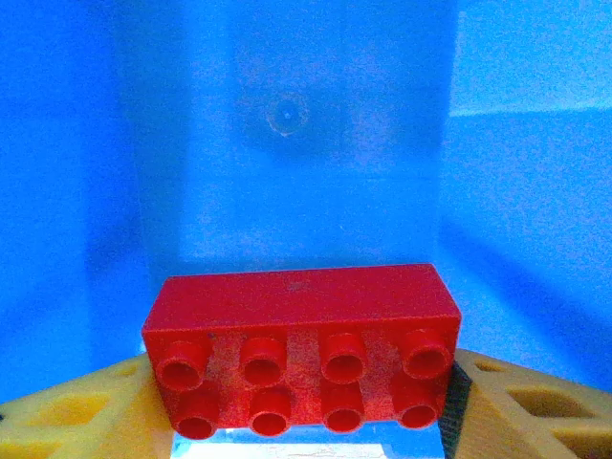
Depth estimate for the spot at (400,403), please. [mm] -> 81 mm.
How far off is the red lego near (301,349) from whoever took this picture, in mm? -> 77 mm.
Measure the red lego near (301,349) to the spot at (399,302), straight line. [mm] -> 22 mm.
How far into the scene is the spot at (279,279), counting from the camera, in mm? -> 87 mm.
